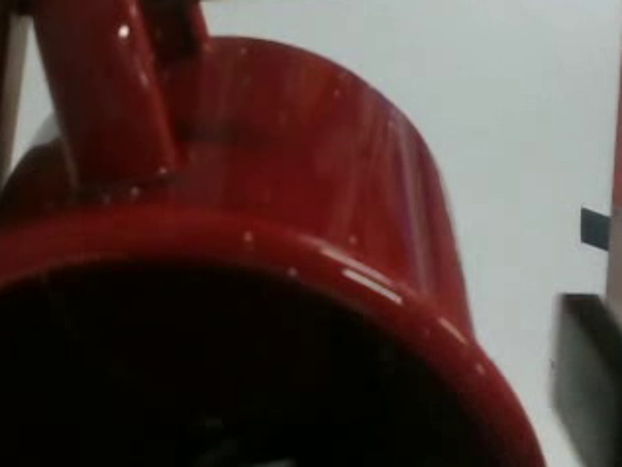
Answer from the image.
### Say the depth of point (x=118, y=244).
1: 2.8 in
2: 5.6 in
2

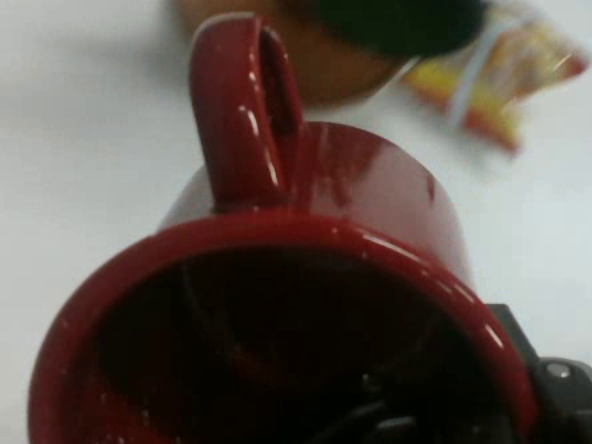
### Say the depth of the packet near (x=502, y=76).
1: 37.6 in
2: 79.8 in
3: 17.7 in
3

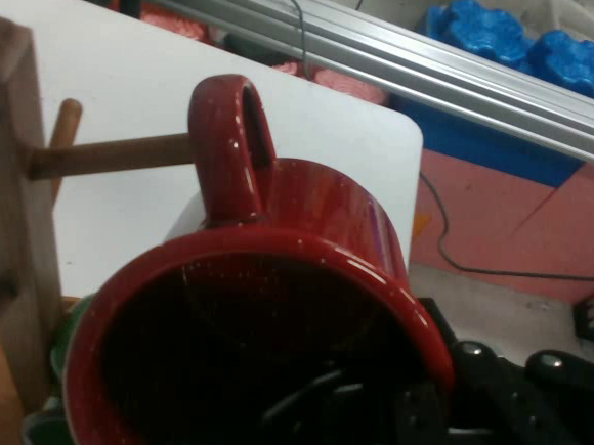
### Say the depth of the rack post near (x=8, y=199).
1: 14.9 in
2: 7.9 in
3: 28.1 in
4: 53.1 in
2

